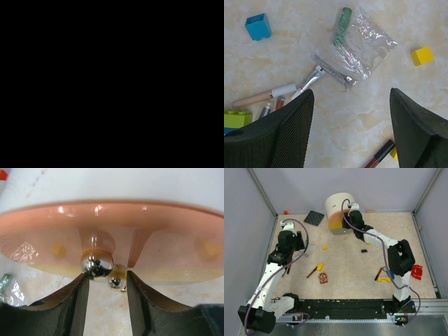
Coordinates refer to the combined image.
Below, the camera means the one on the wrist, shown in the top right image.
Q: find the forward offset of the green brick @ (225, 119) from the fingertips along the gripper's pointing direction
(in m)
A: 0.058 meters.
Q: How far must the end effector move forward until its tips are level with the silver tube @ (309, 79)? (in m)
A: Something like 0.125 meters.
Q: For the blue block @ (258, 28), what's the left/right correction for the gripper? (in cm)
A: 15.1 centimeters left, more or less.
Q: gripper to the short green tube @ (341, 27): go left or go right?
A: left
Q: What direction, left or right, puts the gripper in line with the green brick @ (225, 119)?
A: From what I can see, left.
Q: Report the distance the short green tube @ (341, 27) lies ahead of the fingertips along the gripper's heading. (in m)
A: That'd be 0.204 meters.
